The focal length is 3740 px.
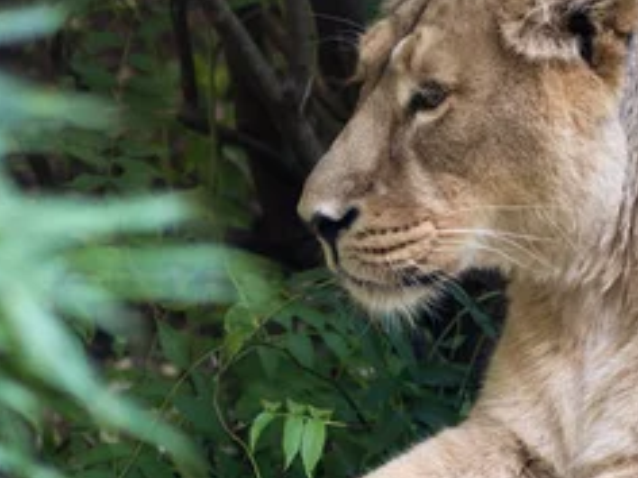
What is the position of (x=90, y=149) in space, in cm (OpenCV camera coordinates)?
(-55, -22, 906)

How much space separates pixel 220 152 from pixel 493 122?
9.71ft

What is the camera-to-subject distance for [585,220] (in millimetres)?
7370

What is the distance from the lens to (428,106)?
24.3ft

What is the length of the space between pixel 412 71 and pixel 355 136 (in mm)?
174

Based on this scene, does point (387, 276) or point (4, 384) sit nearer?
point (4, 384)

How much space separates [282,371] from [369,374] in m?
0.60

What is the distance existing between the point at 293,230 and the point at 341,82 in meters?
1.47

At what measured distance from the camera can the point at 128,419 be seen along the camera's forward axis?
3.18 m

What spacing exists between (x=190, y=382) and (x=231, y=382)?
0.10 m

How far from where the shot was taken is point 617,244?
7.43m

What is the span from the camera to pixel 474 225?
24.3 feet

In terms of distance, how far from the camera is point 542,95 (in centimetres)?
729

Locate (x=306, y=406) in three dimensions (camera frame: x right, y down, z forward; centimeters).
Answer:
(-2, 34, 761)

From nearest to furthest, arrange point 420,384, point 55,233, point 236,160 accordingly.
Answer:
1. point 55,233
2. point 420,384
3. point 236,160

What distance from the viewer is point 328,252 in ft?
24.3

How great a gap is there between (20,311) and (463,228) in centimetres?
444

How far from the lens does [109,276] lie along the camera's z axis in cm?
362

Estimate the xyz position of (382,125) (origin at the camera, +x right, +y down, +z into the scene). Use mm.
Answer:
(127, -226, 7453)

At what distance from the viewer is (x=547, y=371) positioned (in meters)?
7.66

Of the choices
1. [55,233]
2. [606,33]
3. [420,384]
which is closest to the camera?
[55,233]

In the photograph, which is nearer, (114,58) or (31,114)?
(31,114)

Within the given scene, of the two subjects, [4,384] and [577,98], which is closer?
[4,384]
